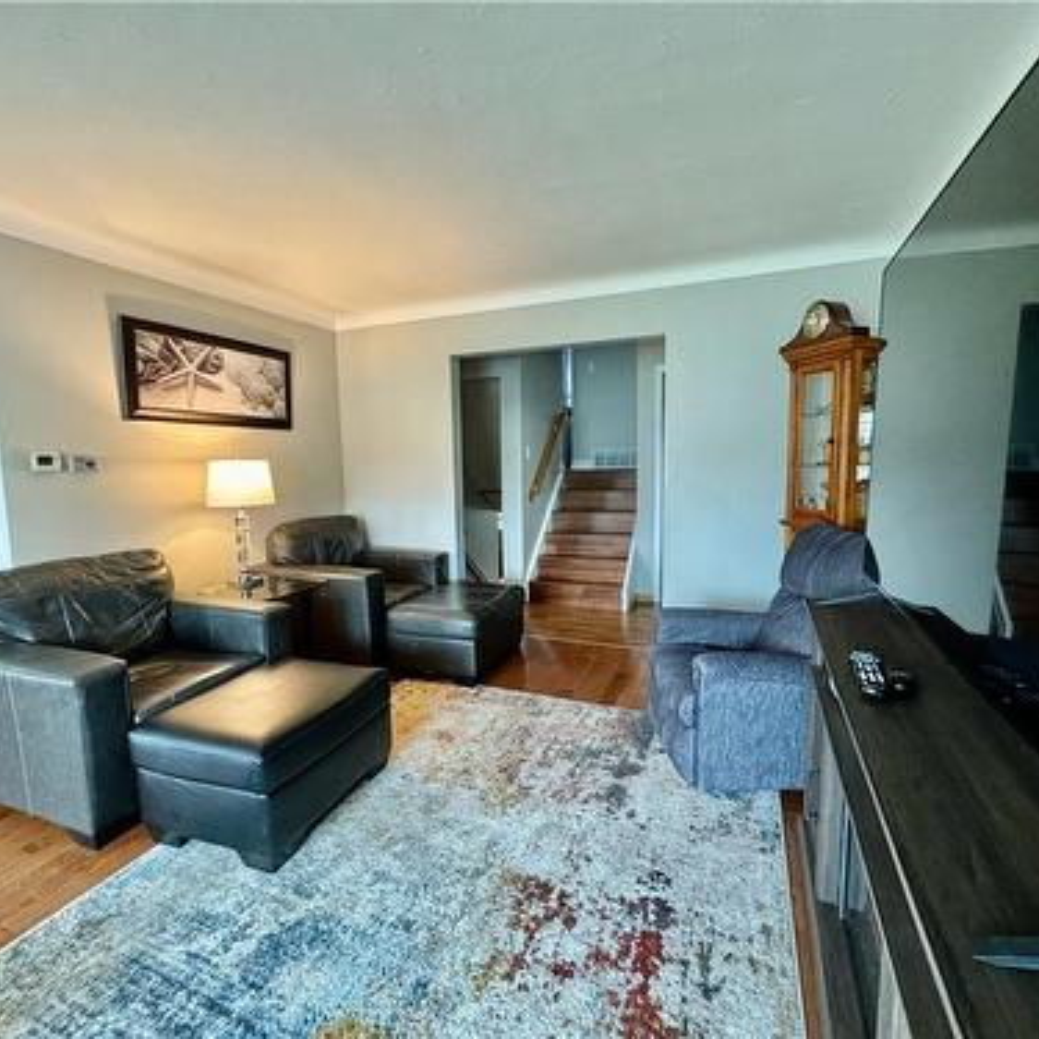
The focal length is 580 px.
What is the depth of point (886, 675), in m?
1.228
